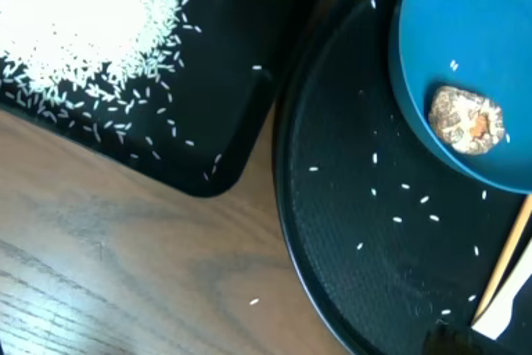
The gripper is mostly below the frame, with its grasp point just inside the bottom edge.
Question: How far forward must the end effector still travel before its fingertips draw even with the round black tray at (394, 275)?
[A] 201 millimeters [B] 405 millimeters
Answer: A

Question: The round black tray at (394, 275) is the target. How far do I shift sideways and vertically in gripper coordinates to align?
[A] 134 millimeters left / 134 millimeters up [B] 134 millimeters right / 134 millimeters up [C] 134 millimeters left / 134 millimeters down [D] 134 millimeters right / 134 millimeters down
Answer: D

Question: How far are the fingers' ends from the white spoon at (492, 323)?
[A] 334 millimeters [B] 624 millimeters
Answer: A

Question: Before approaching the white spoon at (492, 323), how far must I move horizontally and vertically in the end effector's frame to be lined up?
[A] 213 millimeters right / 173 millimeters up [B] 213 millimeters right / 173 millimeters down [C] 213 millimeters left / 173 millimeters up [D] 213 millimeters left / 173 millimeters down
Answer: B

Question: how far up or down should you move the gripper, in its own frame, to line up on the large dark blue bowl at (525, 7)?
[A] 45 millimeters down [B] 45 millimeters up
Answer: B

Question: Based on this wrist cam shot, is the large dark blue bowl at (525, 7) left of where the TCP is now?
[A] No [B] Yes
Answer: A

